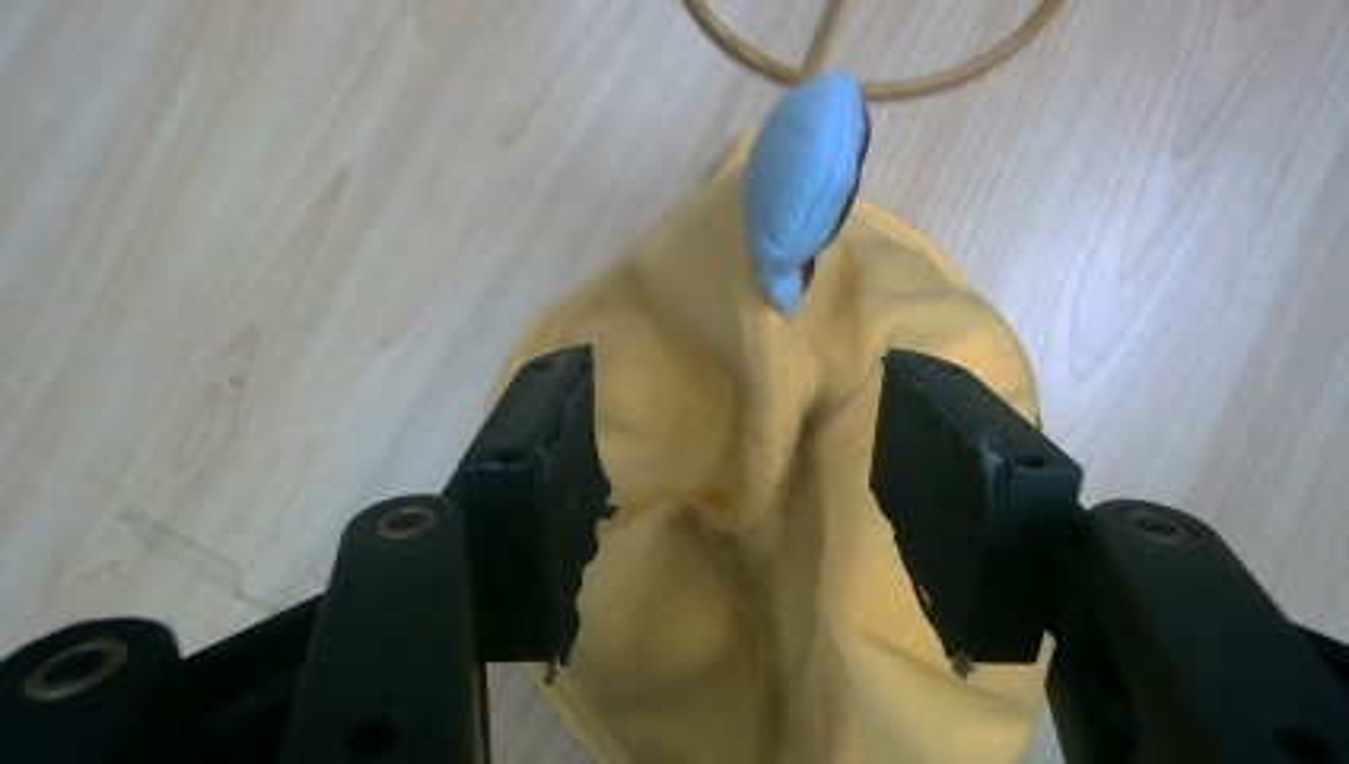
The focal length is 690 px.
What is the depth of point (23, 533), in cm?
25.9
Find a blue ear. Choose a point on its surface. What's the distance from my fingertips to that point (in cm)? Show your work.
Where the fingertips would meet: at (733, 428), depth ≈ 11.4 cm
Blue ear: at (806, 144), depth ≈ 10.5 cm
Forward = object depth - fingertip depth = 10.5 - 11.4 = -0.9 cm
Right of the fingertips ≈ 1.0 cm
Down from the fingertips ≈ -4.4 cm
Straight-line distance = √(forward² + right² + down²) = √((-0.9)² + 1.0² + (-4.4)²) = 4.6 cm
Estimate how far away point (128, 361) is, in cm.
26.7
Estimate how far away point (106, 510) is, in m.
0.258
